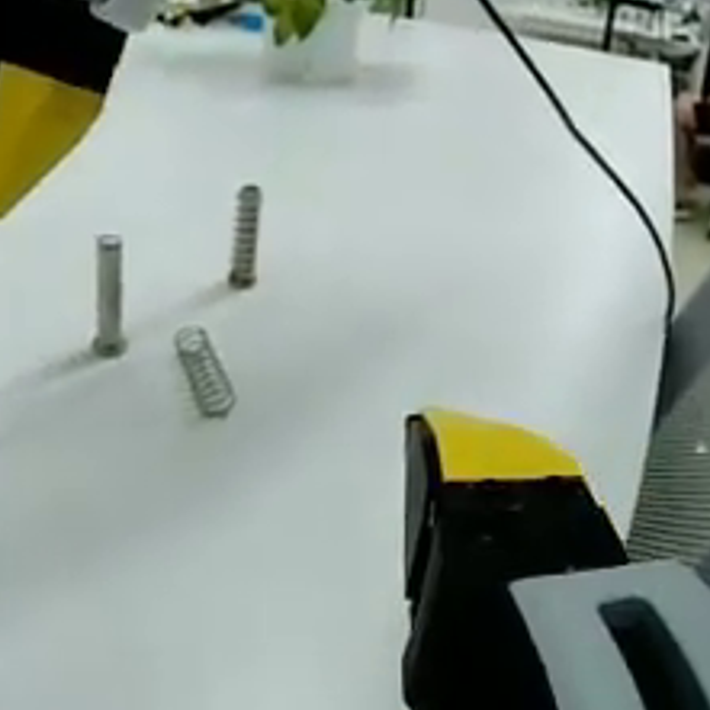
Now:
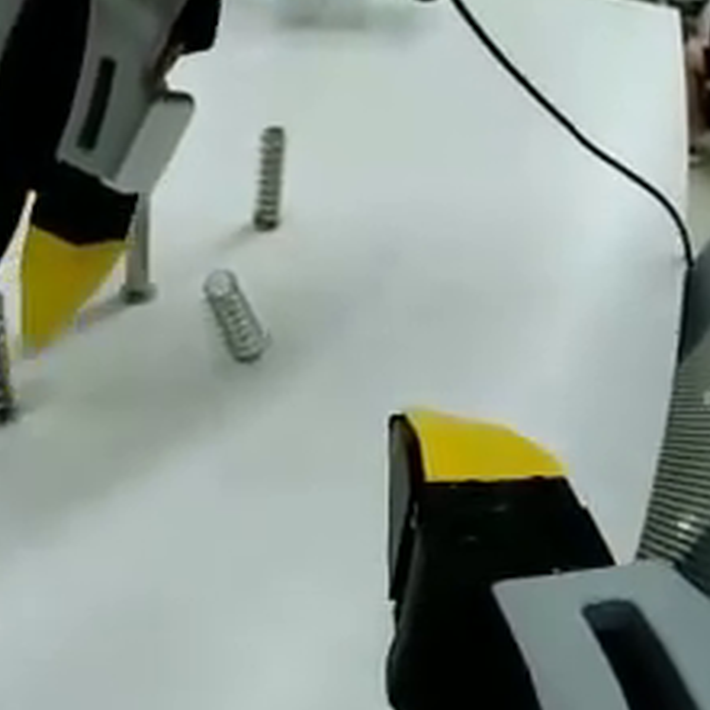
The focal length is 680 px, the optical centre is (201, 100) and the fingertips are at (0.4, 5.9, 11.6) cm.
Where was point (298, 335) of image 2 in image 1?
[272, 391]
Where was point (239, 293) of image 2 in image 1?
[210, 350]
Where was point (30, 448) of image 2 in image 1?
[1, 491]
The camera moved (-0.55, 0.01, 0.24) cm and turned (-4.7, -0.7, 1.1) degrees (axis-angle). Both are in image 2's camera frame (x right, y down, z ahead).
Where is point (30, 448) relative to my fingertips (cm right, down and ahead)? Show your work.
Same point in image 1: (1, 491)
Lens distortion: too large to triangulate
Depth by eye ≈ 21.4 cm
Right of the camera ≈ -6.1 cm
Down from the camera ≈ 12.4 cm
From the fingertips = (right, down, depth) − fingertips = (-6.1, 12.4, 21.4) − (0.4, 5.9, 11.6) = (-6.5, 6.5, 9.8) cm
Between the fingers? no
